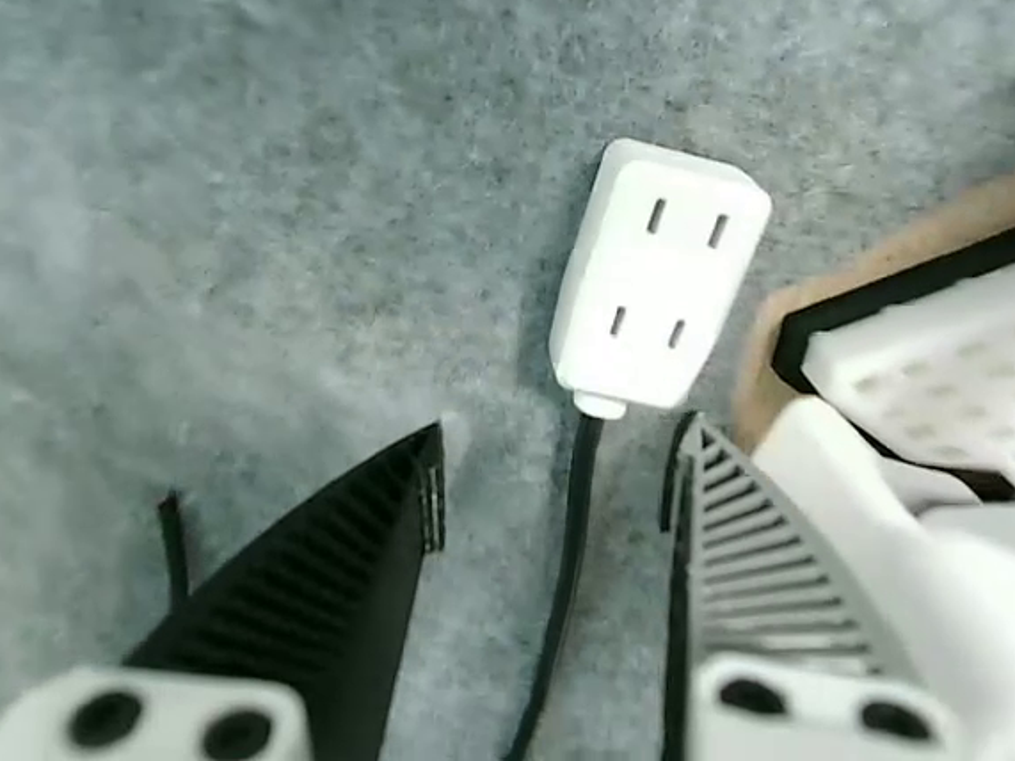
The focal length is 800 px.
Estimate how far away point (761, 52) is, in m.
0.15
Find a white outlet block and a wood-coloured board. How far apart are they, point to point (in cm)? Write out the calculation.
White outlet block: pixel (658, 276), depth ≈ 15.2 cm
Wood-coloured board: pixel (866, 267), depth ≈ 16.9 cm
Gap across the image ≈ 4.7 cm
Depth gap = 16.9 − 15.2 = 1.7 cm
Distance = √(gap across the image² + depth gap²) = √(4.7² + 1.7²) = 5.0 cm
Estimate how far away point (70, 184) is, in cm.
16.0
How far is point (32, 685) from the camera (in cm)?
22.2
